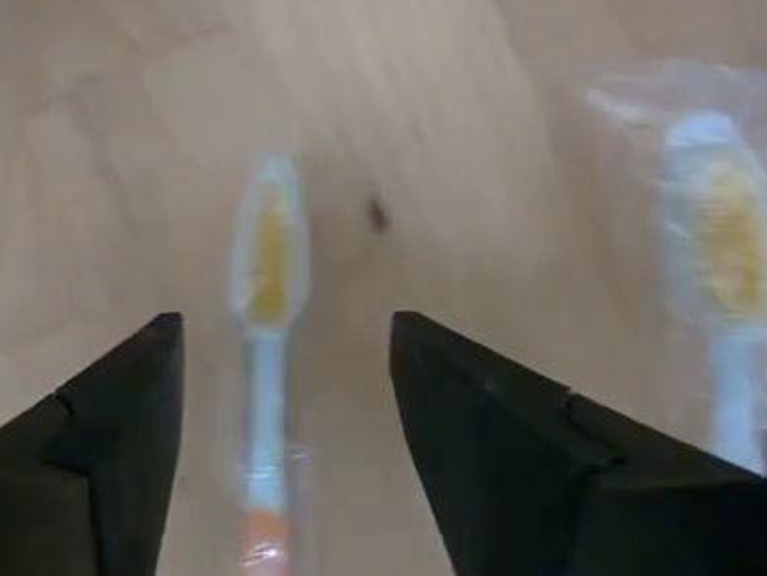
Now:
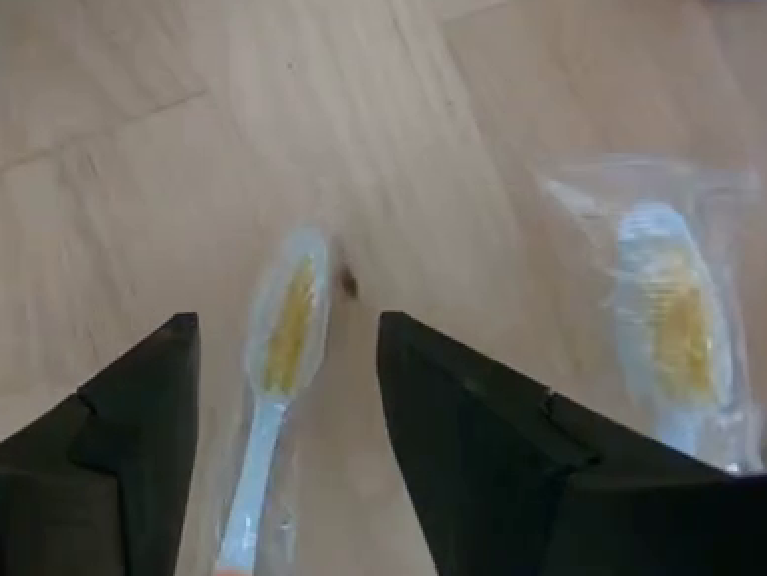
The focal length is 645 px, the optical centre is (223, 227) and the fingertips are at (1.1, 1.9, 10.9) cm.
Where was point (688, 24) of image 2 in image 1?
out of view
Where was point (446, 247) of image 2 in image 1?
[480, 173]
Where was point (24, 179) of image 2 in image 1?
[44, 125]
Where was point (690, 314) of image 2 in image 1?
[744, 226]
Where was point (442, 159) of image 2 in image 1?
[475, 83]
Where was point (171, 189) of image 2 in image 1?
[194, 127]
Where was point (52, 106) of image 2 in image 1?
[72, 49]
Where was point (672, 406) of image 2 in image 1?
[722, 323]
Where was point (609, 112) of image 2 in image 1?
[655, 18]
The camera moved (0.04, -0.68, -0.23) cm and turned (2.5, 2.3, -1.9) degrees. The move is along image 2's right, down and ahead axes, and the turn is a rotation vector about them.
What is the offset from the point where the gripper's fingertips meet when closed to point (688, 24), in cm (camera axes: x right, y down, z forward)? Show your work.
In image 1: out of view, so can't triangulate
Depth by eye: about 11.8 cm
Right of the camera = (x - centre x) * depth / focal length = (688 - 223) * 11.8 / 645 = 8.5 cm
Down from the camera = (y - centre y) * depth / focal length = (24 - 227) * 11.8 / 645 = -3.7 cm
From the fingertips = (right, down, depth) - fingertips = (8.5, -3.7, 11.8) - (1.1, 1.9, 10.9) = (7.4, -5.6, 0.9) cm
Between the fingers? no
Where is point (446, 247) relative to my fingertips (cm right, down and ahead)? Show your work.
In image 1: (480, 173)
Lens distortion: small
Corrected for the turn = (480, 173) rotated by (-2.5, -2.3, 1.9) degrees = (451, 210)
Shift in y = 210 - 247 = -37 px
Pixels from centre = 210 - 227 = -17 px
Depth = (focal length * move down - pixels from centre * move ahead) / shift = (645 * (-0.68) - (-17) * (-0.23)) / (-37) = (-438.6 - 3.91) / (-37) = -442.51 / (-37) = 12.0 cm
Right of the camera = (x - centre x) * depth / focal length = (446 - 223) * 12.0 / 645 = 4.1 cm
Down from the camera = (y - centre y) * depth / focal length = (247 - 227) * 12.0 / 645 = 0.4 cm
From the fingertips = (right, down, depth) - fingertips = (4.1, 0.4, 12.0) - (1.1, 1.9, 10.9) = (3.0, -1.5, 1.1) cm
Between the fingers? no
